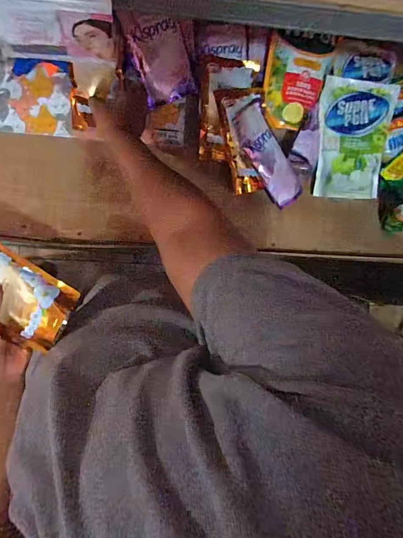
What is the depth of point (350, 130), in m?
0.631
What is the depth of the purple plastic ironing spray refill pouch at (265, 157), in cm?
62.8
